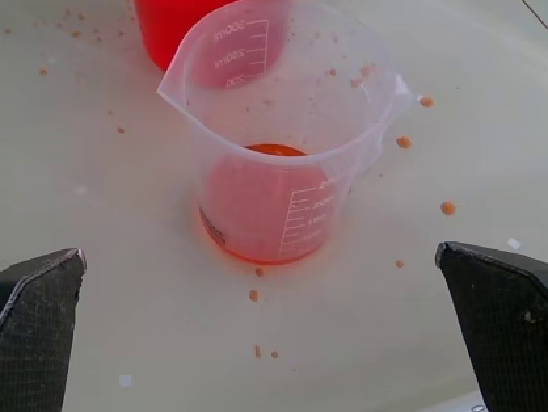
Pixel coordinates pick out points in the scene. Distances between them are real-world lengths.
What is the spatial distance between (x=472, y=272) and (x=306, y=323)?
0.14 meters

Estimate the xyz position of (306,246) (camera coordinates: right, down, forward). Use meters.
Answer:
(0.014, 0.018, 0.238)

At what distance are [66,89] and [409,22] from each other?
0.21 meters

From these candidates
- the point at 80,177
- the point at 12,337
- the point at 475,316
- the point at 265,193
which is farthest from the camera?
the point at 80,177

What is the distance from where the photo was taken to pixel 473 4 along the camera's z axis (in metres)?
0.35

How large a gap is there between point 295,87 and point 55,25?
0.570 feet

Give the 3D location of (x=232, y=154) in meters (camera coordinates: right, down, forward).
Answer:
(-0.015, -0.018, 0.180)

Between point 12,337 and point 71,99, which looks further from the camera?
point 71,99

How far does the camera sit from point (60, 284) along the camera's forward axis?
84 mm

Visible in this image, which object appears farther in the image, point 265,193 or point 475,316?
point 265,193

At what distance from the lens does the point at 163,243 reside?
0.24 meters

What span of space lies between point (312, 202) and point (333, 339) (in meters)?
0.07

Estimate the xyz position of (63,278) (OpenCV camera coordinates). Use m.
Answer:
(-0.036, 0.013, 0.085)

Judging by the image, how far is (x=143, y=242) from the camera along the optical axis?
0.800 ft

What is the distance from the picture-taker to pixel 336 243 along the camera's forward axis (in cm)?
25.2

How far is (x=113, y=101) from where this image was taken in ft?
0.94

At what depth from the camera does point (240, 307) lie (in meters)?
0.23

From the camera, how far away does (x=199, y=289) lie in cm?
23.5

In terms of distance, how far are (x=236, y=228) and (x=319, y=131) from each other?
6.3 cm

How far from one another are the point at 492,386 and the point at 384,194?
185mm

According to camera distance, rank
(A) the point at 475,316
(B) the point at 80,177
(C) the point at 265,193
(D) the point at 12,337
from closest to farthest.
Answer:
1. (D) the point at 12,337
2. (A) the point at 475,316
3. (C) the point at 265,193
4. (B) the point at 80,177

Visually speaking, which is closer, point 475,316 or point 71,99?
point 475,316

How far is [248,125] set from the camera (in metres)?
0.25
